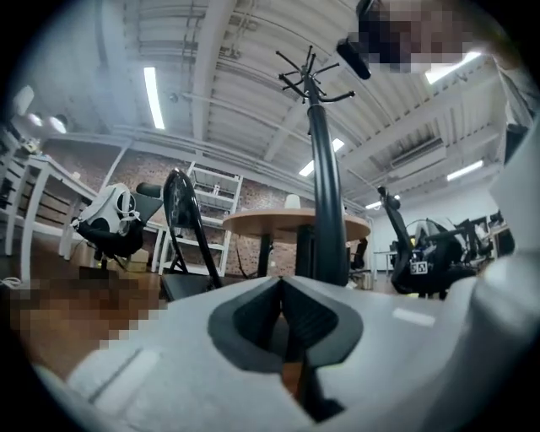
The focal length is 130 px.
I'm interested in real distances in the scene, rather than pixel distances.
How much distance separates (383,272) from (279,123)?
5.610 m

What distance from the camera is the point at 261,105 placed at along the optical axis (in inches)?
71.36

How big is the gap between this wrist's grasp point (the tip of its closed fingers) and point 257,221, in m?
0.508

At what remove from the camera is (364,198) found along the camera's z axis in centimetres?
407.7

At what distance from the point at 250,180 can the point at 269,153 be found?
33.11 inches

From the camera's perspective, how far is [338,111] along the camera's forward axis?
171.2 centimetres

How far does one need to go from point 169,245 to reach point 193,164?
151.7 cm

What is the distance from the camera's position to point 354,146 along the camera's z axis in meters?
2.328

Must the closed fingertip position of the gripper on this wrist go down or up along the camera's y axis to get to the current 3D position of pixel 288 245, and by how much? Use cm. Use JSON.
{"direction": "down", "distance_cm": 69.7}

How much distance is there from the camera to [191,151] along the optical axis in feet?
8.278

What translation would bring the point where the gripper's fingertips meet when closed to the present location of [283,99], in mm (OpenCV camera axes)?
(127, -1953, 1562)

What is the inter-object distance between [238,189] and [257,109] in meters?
1.506

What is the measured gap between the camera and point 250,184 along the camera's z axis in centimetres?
300.8

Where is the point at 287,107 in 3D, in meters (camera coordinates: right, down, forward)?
(0.214, -1.842, 1.813)

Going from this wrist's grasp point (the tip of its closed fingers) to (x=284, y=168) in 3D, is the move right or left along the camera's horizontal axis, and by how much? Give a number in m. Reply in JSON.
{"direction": "right", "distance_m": 0.267}

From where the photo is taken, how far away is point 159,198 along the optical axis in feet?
3.663

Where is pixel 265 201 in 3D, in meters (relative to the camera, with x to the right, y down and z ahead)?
(-0.230, -0.314, 3.069)

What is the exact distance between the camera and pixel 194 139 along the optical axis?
212.2 cm

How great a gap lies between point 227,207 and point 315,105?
2414 millimetres

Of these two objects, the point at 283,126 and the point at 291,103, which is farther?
the point at 283,126

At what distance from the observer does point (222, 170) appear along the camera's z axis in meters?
2.778

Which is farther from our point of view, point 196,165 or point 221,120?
point 196,165

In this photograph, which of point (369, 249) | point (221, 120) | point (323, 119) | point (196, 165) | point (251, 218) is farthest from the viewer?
point (369, 249)

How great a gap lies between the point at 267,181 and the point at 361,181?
2.810 metres

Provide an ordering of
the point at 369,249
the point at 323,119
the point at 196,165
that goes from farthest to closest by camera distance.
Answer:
1. the point at 369,249
2. the point at 196,165
3. the point at 323,119

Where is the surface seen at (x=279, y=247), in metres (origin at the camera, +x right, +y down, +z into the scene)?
(0.113, 0.778, 2.883)

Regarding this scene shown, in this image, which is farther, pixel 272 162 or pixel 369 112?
pixel 272 162
